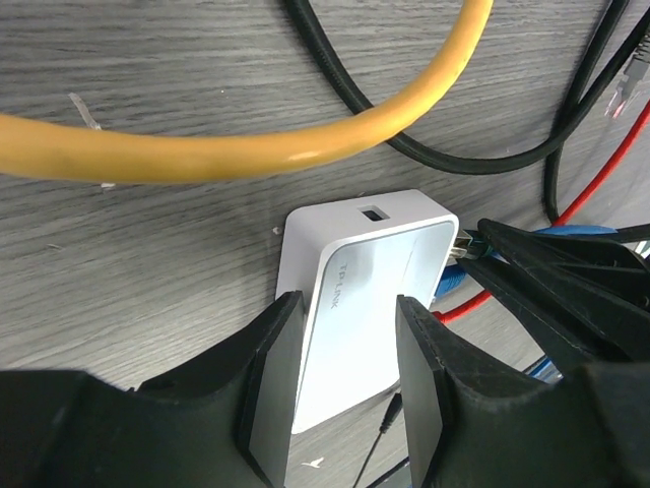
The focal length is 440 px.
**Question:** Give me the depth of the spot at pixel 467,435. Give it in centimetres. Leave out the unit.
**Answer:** 5.5

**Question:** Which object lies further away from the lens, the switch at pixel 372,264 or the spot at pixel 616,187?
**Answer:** spot at pixel 616,187

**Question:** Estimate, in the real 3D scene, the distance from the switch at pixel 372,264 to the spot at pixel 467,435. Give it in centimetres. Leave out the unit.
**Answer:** 10.0

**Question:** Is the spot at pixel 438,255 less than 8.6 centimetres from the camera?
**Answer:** No

